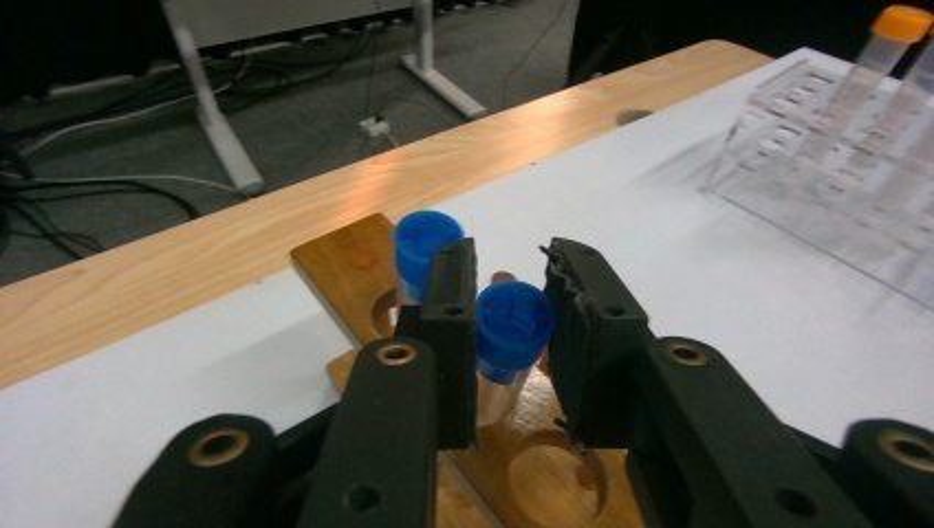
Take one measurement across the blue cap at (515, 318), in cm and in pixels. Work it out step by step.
True size ≈ 1.7 cm
Opposite edges: (515, 282), (515, 377)
Size in pixels = 377 - 282 = 95 px
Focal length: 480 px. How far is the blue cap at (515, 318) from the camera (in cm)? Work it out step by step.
Depth = focal length × true size / size in pixels = 480 × 1.7 / 95 = 8.6 cm
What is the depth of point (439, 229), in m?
0.099
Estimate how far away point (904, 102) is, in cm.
27.4
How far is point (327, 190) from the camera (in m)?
0.347
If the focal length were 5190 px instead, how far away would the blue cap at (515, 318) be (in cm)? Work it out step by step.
Depth = focal length × true size / size in pixels = 5190 × 1.7 / 95 = 92.9 cm
